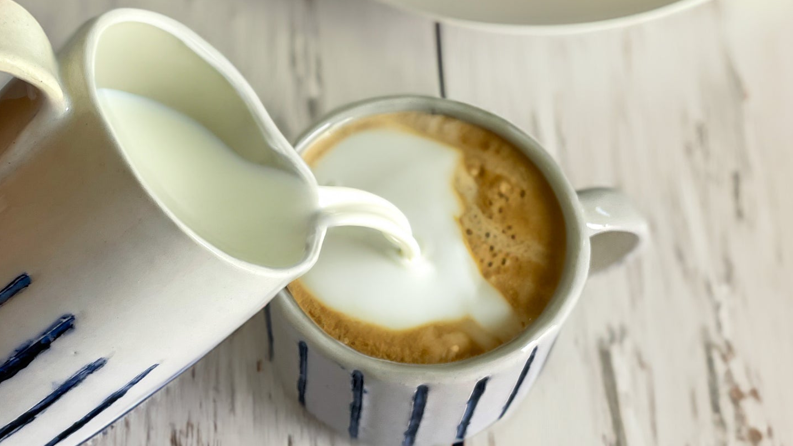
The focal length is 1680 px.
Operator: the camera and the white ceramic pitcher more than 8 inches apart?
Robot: yes
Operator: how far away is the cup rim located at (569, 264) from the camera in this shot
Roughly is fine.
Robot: Somewhere near 17 inches.
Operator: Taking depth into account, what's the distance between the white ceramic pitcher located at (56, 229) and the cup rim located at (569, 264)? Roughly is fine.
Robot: Around 5 inches, point to point.
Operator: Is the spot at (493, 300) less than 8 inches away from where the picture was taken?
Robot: no
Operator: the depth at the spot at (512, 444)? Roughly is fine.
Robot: Its depth is about 19 inches.
